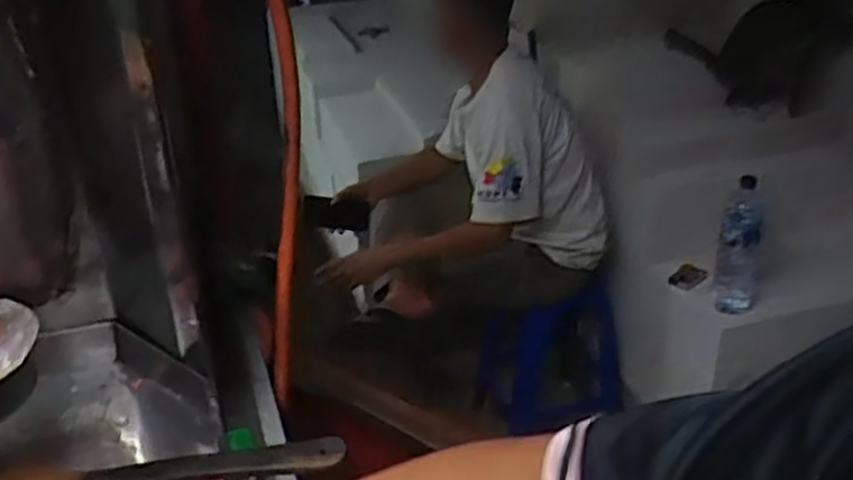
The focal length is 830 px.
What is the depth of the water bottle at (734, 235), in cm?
182.2
